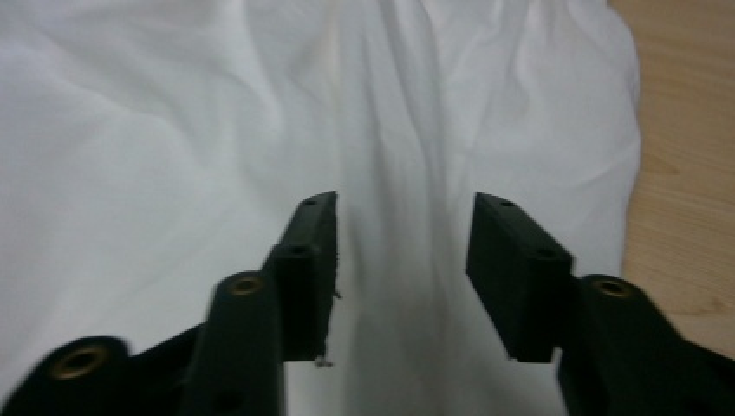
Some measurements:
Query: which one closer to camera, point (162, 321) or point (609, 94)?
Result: Point (162, 321).
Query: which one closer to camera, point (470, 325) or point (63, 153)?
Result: Point (470, 325).
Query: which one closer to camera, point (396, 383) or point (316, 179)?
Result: Point (396, 383).
